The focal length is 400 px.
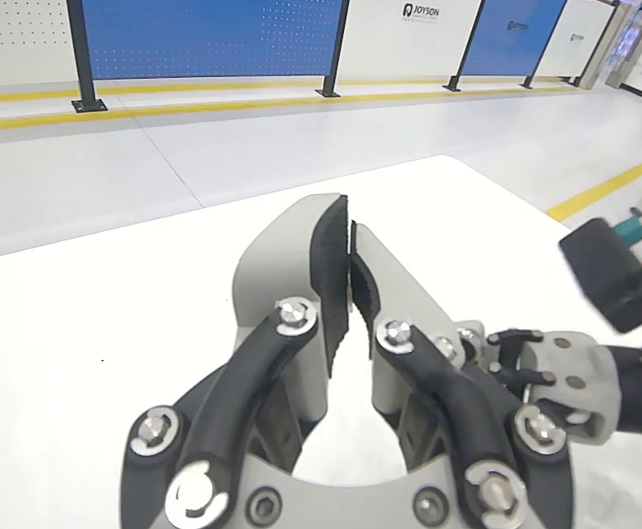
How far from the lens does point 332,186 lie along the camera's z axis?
1.990 feet

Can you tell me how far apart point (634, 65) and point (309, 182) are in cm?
525.0

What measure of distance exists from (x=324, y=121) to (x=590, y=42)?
4.049 metres

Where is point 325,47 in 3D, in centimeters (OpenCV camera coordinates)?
(2.2, -140.7, 244.6)

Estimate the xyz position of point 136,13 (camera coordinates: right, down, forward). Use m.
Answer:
(-0.858, -1.159, 1.772)

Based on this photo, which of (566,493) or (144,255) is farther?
(144,255)

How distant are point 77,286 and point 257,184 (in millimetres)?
1324

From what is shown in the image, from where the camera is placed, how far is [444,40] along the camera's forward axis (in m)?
3.023

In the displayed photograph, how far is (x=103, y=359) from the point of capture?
0.352 metres

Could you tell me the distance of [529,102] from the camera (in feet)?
11.174

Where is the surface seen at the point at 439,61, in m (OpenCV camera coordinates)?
(1.011, -1.748, 3.150)

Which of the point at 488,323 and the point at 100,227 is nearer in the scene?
the point at 488,323

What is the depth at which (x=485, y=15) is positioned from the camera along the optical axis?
3.069 metres

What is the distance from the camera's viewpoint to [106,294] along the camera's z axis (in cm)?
40.3

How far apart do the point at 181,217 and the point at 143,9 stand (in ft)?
5.988

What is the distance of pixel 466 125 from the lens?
8.714 feet

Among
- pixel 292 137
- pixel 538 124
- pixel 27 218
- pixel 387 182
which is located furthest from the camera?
pixel 538 124

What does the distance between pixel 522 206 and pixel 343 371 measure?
50.3cm

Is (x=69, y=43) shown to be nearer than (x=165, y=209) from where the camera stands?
No

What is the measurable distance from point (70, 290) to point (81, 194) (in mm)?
1227

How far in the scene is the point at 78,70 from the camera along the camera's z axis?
1789mm

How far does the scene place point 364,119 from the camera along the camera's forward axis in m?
2.379

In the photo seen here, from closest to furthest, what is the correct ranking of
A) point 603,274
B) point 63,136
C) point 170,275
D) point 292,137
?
point 603,274 → point 170,275 → point 63,136 → point 292,137
